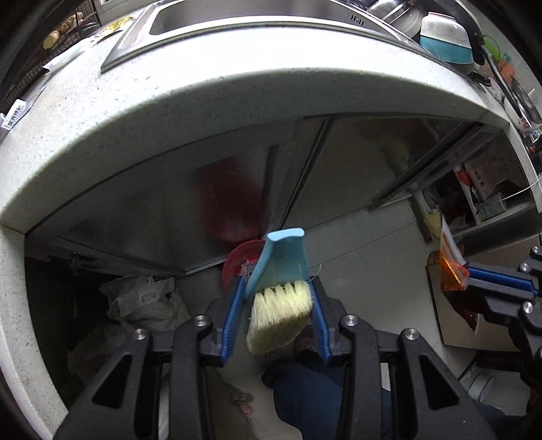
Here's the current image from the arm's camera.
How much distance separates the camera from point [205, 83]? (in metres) 0.09m.
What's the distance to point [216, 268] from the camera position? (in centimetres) 82cm.
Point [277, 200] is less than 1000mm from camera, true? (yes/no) Yes.
